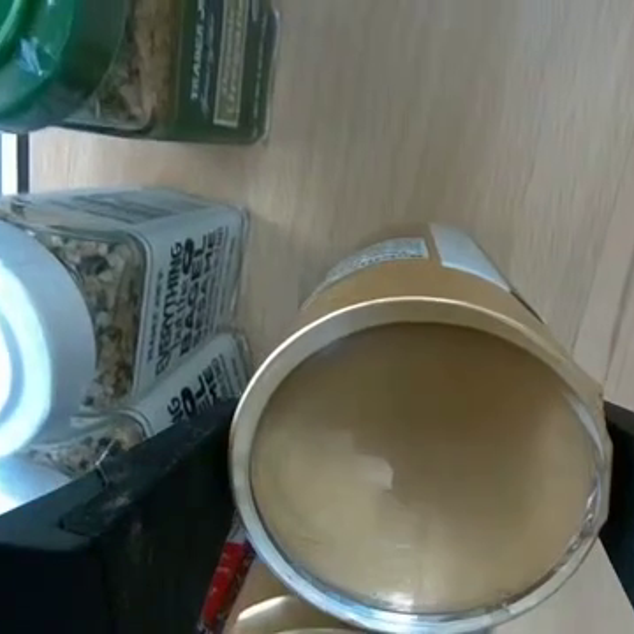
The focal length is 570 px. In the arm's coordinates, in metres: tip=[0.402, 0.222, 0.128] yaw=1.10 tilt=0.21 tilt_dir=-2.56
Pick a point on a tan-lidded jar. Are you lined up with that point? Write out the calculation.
Tan-lidded jar: at (421, 448)
Where the gripper would land: (410, 421)
Offset right in the picture ≈ 0.004 m
Offset up in the picture ≈ 0.005 m (measured parallel to the ground, though from here the point appears below the landing spot)
Picture right, in the arm's axes = (cos(yaw), sin(yaw)) = (cos(1.10), sin(1.10)) = (0.454, 0.891)
Picture up, in the arm's axes = (-sin(yaw), cos(yaw)) = (-0.891, 0.454)
Move = offset right * picture right + offset up * picture up = 0.004 * (0.454, 0.891) + 0.005 * (-0.891, 0.454) = (-0.003, 0.006) m
Target = tip + move = (0.402, 0.222) + (-0.003, 0.006) = (0.399, 0.228) m
Length of the move = sqrt((-0.003)^2 + 0.006^2) = 0.007 m
Lined up (within 0.02 m)? 0.007 < 0.02, so yes
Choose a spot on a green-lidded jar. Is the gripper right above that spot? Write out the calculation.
Green-lidded jar: at (140, 69)
Where the gripper would land: (410, 421)
Offset right in the picture ≈ -0.049 m
Offset up in the picture ≈ 0.064 m
Picture right, in the arm's axes = (cos(yaw), sin(yaw)) = (cos(1.10), sin(1.10)) = (0.454, 0.891)
Picture up, in the arm's axes = (-sin(yaw), cos(yaw)) = (-0.891, 0.454)
Move = offset right * picture right + offset up * picture up = -0.049 * (0.454, 0.891) + 0.064 * (-0.891, 0.454) = (-0.079, -0.015) m
Target = tip + move = (0.402, 0.222) + (-0.079, -0.015) = (0.323, 0.207) m
Length of the move = sqrt((-0.079)^2 + (-0.015)^2) = 0.080 m
Lined up (within 0.02 m)? 0.080 >= 0.02, so no
